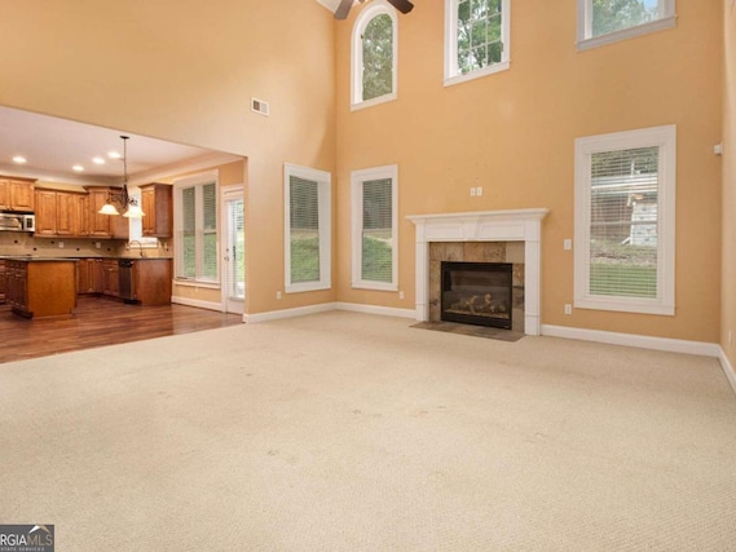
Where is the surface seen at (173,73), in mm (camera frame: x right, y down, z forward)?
(-2494, -2619, 5193)

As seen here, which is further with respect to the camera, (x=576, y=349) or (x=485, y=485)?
(x=576, y=349)

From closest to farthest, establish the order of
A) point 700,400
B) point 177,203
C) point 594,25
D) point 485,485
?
point 485,485
point 700,400
point 594,25
point 177,203

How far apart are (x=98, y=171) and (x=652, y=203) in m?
11.1

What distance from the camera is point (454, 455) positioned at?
2.14m

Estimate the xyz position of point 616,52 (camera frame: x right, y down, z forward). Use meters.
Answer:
(2.99, -2.69, 4.60)

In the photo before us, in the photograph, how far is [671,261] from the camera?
14.1 feet

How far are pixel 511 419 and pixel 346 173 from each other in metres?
5.72

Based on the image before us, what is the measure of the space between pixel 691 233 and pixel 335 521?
15.6 feet

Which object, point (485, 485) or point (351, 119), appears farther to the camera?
point (351, 119)

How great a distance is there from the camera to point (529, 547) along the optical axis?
57.3 inches

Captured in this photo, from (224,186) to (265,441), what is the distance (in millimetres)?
6004

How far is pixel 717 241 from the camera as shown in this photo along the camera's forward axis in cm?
406

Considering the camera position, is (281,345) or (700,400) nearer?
(700,400)

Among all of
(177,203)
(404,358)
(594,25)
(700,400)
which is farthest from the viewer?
(177,203)

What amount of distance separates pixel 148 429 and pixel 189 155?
6391mm

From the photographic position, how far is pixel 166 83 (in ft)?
16.8

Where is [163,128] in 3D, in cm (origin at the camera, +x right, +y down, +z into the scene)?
(-257, -186, 509)

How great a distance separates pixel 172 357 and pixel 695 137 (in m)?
6.11

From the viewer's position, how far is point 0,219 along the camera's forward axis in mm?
8877

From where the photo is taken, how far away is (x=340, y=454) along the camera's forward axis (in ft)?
7.16

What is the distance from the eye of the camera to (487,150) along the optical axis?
5669 millimetres

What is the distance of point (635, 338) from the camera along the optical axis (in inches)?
179
